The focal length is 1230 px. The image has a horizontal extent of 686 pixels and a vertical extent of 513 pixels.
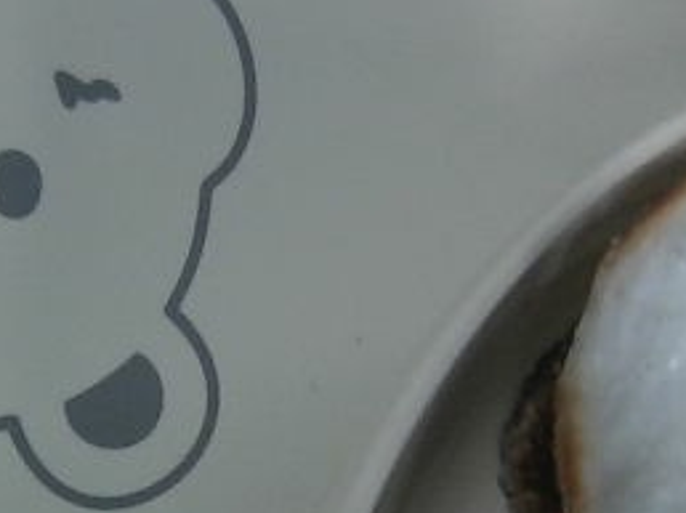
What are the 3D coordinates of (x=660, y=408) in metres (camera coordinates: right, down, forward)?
(0.043, 0.021, 0.175)

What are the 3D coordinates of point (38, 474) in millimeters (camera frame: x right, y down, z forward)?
(-48, 34, 189)

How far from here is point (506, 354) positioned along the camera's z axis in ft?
0.654

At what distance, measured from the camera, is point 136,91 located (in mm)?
200

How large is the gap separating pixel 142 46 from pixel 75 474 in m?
0.070

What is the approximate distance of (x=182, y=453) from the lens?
19.9cm

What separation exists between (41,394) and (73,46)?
55mm

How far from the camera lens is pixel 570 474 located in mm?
177

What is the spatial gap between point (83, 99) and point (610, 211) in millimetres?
83

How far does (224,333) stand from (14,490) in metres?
0.043

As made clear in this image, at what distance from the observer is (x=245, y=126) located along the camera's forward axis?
0.682 ft

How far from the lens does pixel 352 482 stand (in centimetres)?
20.4

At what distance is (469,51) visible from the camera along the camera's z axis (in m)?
0.227

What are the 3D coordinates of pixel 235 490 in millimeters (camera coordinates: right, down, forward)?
(-18, 39, 203)

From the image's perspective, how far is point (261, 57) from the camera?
0.210 metres

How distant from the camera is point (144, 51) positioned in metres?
0.201

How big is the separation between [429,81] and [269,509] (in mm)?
79
